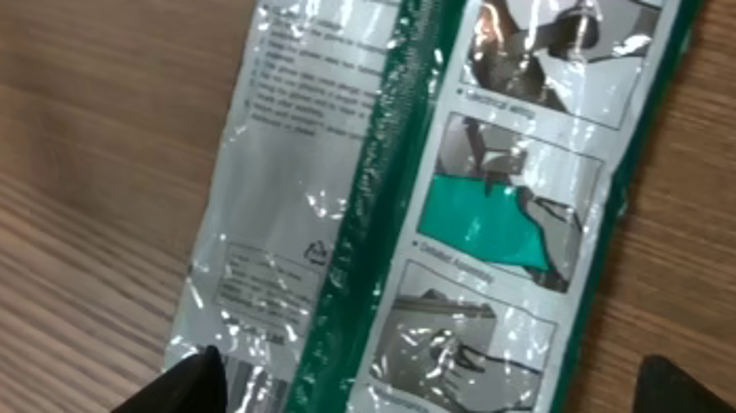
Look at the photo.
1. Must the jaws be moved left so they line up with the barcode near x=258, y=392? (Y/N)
Y
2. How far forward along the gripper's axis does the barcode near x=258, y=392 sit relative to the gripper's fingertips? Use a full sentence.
Moving straight along its axis, the tool tip reaches the level of the barcode near x=258, y=392 after 3.8 inches.
